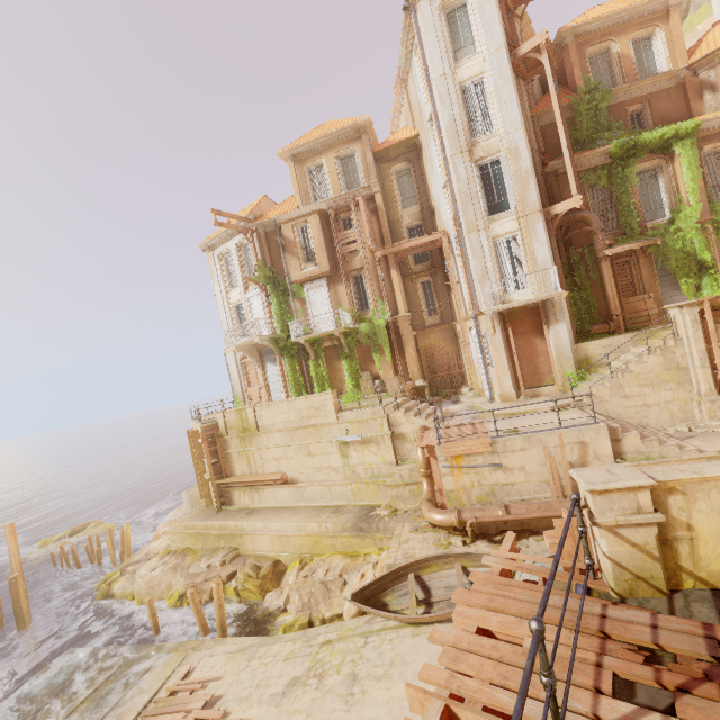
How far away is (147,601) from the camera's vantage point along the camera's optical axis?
15461mm

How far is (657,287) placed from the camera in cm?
1786

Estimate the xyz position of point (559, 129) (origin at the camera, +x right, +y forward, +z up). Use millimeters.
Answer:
(9074, 16359, 10455)

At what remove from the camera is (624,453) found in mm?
11430

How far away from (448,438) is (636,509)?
995cm

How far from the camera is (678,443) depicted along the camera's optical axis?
11.6 m

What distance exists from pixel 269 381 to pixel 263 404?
6.20 meters

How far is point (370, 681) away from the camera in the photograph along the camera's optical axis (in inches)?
369

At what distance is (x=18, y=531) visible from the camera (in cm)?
4034

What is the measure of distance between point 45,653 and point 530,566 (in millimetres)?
24720

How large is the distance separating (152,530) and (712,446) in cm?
3762

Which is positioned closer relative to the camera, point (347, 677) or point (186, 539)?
point (347, 677)

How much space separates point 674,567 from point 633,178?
20.7 m

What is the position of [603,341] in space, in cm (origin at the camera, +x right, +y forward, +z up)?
(1086, 1605, 83)

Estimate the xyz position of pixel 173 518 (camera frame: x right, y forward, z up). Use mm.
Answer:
(-12970, 25078, -11011)

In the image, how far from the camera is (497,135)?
56.2 feet

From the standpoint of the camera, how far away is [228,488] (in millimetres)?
21109

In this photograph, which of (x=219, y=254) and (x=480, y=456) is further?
(x=219, y=254)

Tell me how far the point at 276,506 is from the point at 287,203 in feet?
63.7

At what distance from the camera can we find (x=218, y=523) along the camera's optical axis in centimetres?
1927

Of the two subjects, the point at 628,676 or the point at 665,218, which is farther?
the point at 665,218

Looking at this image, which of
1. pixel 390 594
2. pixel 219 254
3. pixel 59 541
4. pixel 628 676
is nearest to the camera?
pixel 628 676

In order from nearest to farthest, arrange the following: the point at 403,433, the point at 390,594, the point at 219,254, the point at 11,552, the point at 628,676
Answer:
the point at 628,676 < the point at 390,594 < the point at 403,433 < the point at 11,552 < the point at 219,254
